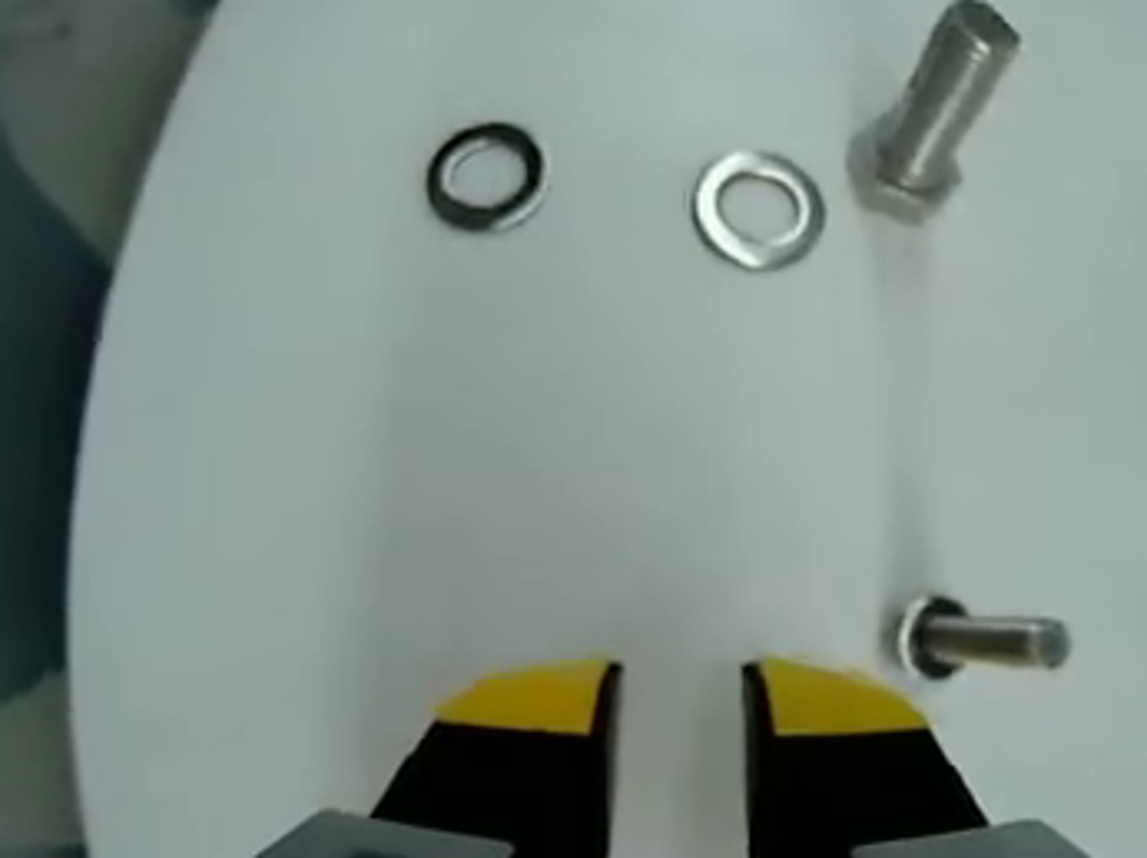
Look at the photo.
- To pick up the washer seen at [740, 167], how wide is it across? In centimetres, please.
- Around 3.6 cm
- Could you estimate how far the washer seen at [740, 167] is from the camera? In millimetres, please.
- Around 190 mm
